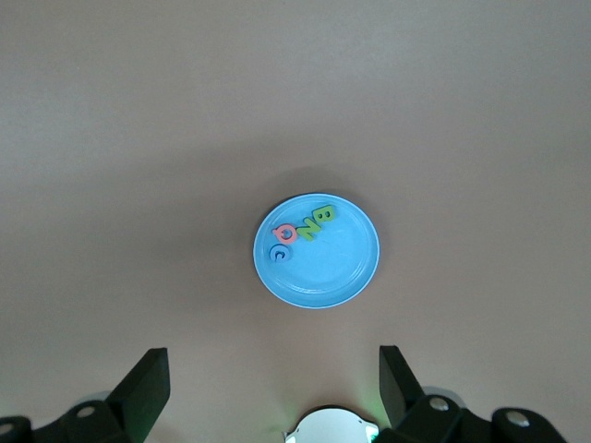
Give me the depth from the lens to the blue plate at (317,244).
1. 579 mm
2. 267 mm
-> 1
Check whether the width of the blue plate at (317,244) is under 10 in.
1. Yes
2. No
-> 1
